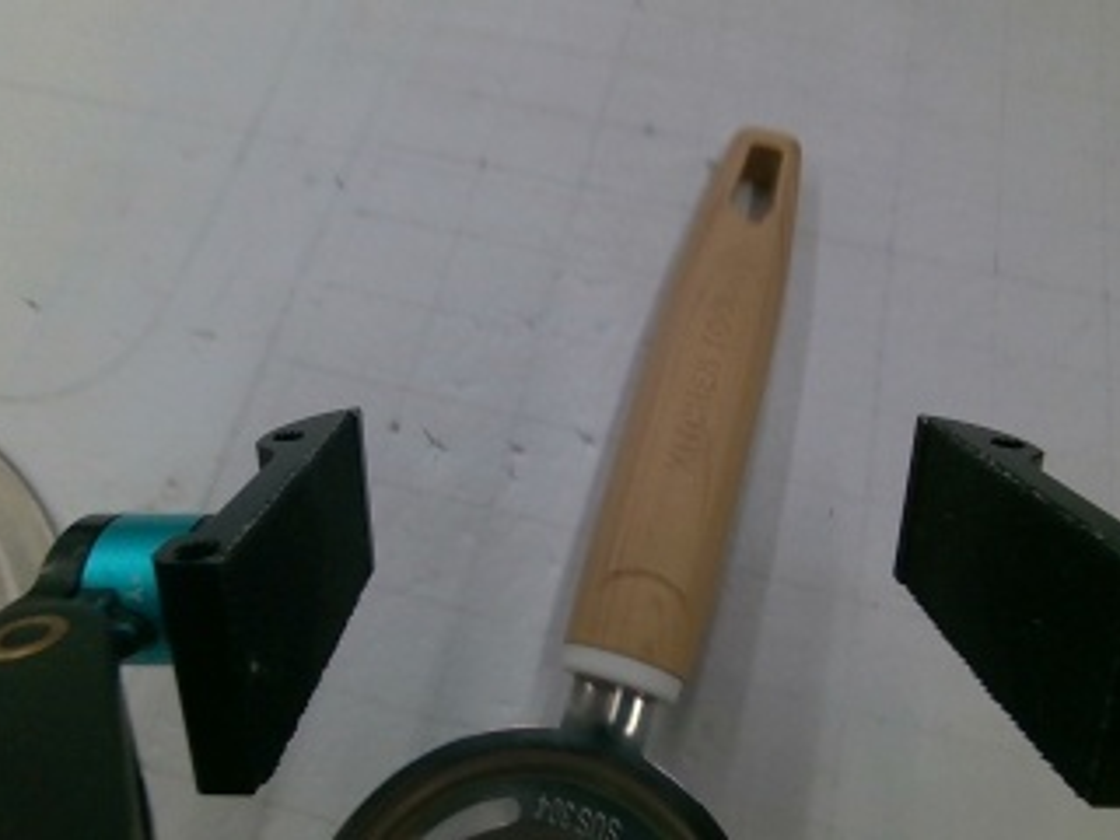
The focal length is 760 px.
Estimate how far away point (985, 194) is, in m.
0.176
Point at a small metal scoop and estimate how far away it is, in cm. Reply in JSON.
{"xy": [526, 803], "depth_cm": 12.0}
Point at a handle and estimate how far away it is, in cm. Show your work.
Pixel: (701, 404)
Edge pixels: (636, 390), (759, 420)
Apparent size = sqrt((759 - 636)**2 + (420 - 390)**2) = 127 px
True size ~ 2.3 cm
Depth = focal length * true size / apparent size = 760 * 2.3 / 127 = 13.8 cm
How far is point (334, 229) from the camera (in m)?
0.171
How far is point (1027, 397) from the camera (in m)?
0.158
